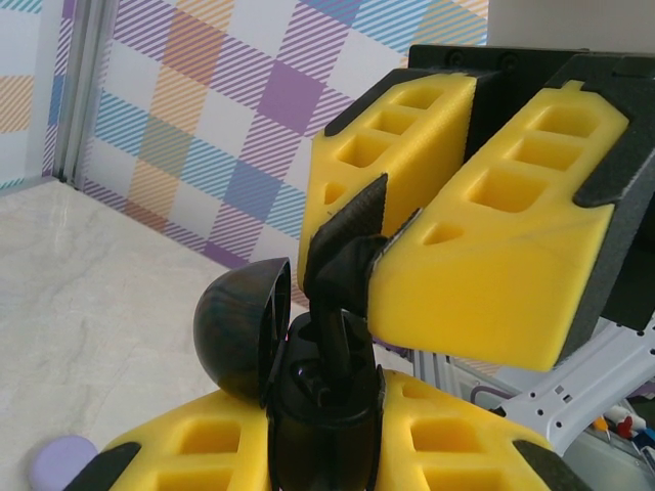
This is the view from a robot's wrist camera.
For the log: distance between the open black case at (322, 409) and the held black earbud at (343, 266), in mm? Answer in a sentence.
A string stretched from the open black case at (322, 409) to the held black earbud at (343, 266) would measure 25 millimeters.
i need the depth for the held black earbud at (343, 266)
Measure in mm. Answer in a sentence.
The held black earbud at (343, 266) lies at roughly 70 millimeters from the camera.
The spot at pixel (637, 254) vs the open black case at (322, 409): is the first one nearer the camera? Return a boolean.
False
